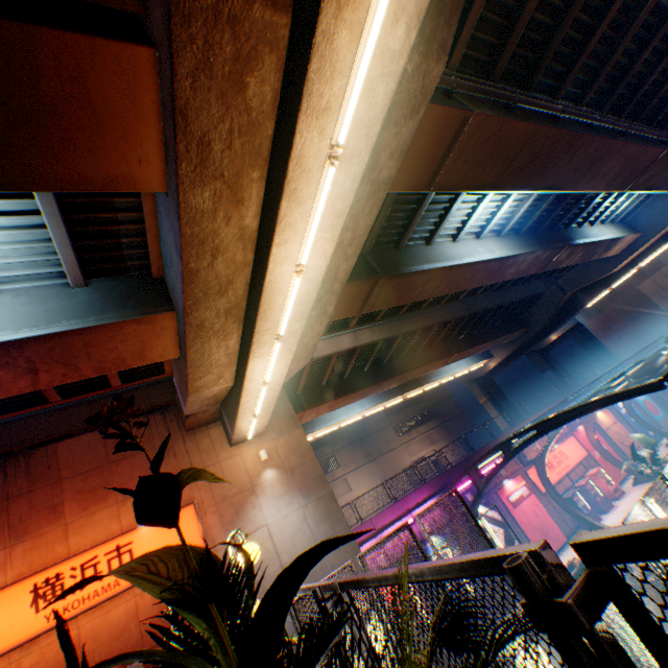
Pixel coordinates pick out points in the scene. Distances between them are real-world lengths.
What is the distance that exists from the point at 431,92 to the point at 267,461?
45.0 feet

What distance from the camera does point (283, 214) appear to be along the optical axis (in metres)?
5.80

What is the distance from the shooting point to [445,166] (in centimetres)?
898

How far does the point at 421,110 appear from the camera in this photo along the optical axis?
20.4 feet

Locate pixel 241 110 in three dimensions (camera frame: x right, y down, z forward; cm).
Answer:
(-132, -319, 477)

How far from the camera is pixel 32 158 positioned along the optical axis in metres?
4.75

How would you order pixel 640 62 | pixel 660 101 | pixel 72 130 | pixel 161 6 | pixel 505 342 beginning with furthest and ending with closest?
pixel 505 342
pixel 660 101
pixel 640 62
pixel 72 130
pixel 161 6

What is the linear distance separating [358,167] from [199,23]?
2839 millimetres

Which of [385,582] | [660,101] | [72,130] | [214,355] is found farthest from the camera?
[660,101]

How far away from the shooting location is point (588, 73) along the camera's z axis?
11312mm

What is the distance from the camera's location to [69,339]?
7.59 meters

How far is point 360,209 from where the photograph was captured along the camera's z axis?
24.7 feet

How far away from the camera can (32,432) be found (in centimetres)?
1253

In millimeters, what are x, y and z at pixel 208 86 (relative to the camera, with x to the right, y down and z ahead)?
(-1640, -3233, 4355)

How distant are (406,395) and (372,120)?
92.4 ft

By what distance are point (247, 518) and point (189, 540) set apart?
2.10 metres

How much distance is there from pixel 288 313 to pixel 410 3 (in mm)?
5717

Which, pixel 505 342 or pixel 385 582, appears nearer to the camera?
pixel 385 582

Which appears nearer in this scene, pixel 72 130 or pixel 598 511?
pixel 72 130

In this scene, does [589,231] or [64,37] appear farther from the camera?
[589,231]

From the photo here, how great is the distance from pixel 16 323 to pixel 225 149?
239 inches

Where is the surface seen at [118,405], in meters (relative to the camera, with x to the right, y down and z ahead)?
(-0.97, 0.32, 1.50)

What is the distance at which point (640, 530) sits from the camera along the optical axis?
92 cm
